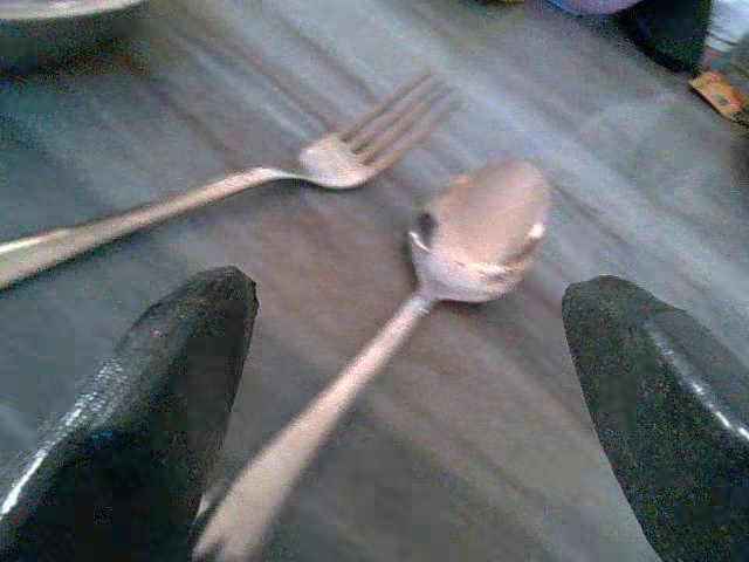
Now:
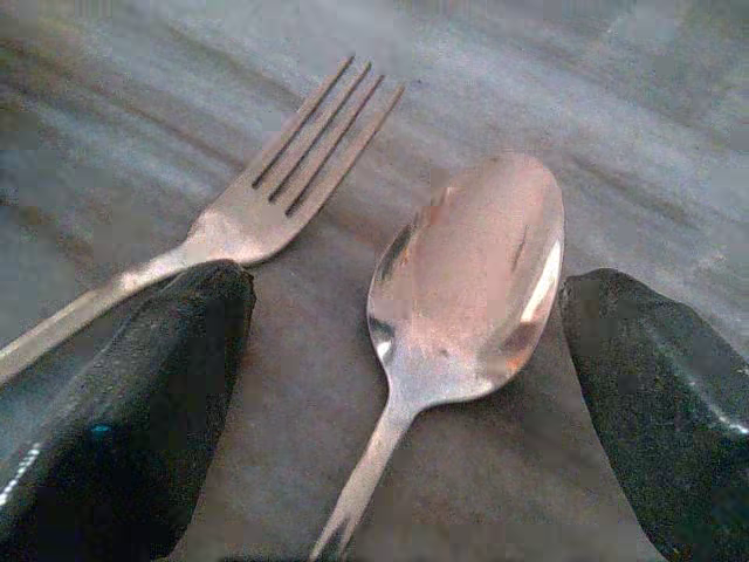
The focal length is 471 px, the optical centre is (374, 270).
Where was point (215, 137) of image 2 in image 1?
[314, 104]
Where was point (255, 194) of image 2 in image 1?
[340, 147]
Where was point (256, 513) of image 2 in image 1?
[327, 323]
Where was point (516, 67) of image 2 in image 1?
[529, 118]
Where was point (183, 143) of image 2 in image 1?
[292, 101]
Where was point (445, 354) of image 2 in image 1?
[461, 265]
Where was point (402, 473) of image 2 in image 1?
[416, 329]
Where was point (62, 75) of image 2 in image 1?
[211, 33]
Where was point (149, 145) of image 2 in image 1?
[269, 96]
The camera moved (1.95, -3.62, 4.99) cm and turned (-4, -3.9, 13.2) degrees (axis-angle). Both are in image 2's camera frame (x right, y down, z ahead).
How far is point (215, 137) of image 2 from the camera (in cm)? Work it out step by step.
Same point in image 1: (314, 104)
Lens distortion: small
Without the rotation = (314, 104) rotated by (4, 3.9, -13.2) degrees = (304, 83)
Shift in x = 304 - 215 = 89 px
Pixels from centre = 304 - 374 = -70 px
Depth = (focal length * move right - pixels from centre * move ahead) / shift = (471 * 1.95 - (-70) * 4.99) / 89 = (918.45 - (-349.3)) / 89 = 1267.75 / 89 = 14.2 cm
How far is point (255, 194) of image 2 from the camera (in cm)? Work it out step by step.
Same point in image 1: (340, 147)
Lens distortion: small
Without the rotation = (340, 147) rotated by (4, 3.9, -13.2) degrees = (340, 120)
Shift in x = 340 - 255 = 85 px
Pixels from centre = 340 - 374 = -34 px
Depth = (focal length * move right - pixels from centre * move ahead) / shift = (471 * 1.95 - (-34) * 4.99) / 85 = (918.45 - (-169.66)) / 85 = 1088.11 / 85 = 12.8 cm
